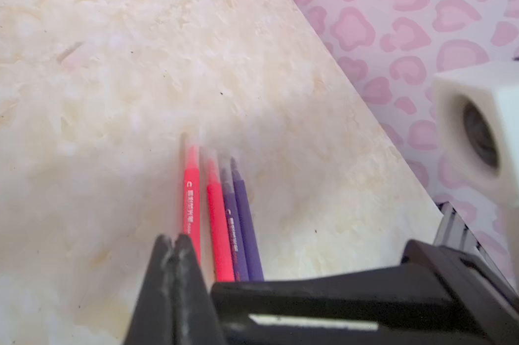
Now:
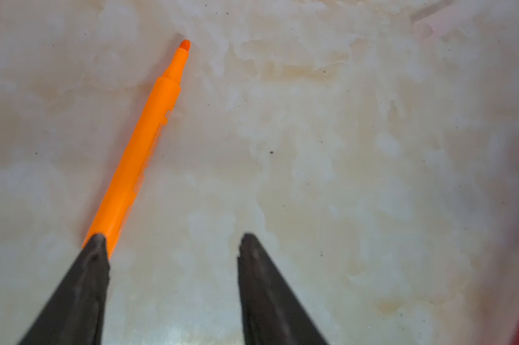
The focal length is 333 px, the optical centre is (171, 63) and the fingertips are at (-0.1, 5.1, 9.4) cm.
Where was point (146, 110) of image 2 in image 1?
out of view
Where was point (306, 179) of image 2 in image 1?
[8, 202]
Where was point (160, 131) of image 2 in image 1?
out of view
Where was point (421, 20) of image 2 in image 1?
[64, 60]
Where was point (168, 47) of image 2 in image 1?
out of view
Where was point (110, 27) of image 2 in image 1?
out of view
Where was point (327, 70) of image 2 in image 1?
[4, 115]
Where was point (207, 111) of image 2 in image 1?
out of view
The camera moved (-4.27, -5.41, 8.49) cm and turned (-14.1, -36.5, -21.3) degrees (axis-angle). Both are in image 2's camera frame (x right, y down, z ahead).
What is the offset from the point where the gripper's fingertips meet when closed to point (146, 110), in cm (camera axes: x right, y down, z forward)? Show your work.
Match in image 1: out of view, so can't triangulate
Estimated depth ≈ 18.4 cm
Right of the camera ≈ -1.4 cm
Down from the camera ≈ 2.4 cm
From the fingertips = (right, down, depth) − fingertips = (-1.4, 2.4, 18.4) − (-0.1, 5.1, 9.4) = (-1.3, -2.7, 9.0) cm
Would the fingertips close on that exact spot? no
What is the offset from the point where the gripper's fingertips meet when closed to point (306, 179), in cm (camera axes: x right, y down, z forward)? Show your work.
Match in image 1: (8, 202)
Lens distortion: small
Without the rotation = (8, 202) rotated by (14.1, 36.5, 21.3) degrees = (212, 82)
Parallax in y = 82 − 179 = -97 px
Pixels from centre = 82 − 63 = 19 px
Depth = (focal length × move down − pixels from centre × move ahead) ÷ parallax = (333 × (-5.41) − 19 × 8.49) ÷ (-97) = (-1801.53 − 161.31) ÷ (-97) = -1962.84 ÷ (-97) = 20.2 cm
Right of the camera ≈ 8.3 cm
Down from the camera ≈ 6.6 cm
From the fingertips = (right, down, depth) − fingertips = (8.3, 6.6, 20.2) − (-0.1, 5.1, 9.4) = (8.4, 1.5, 10.8) cm
Would the fingertips close on that exact spot? no
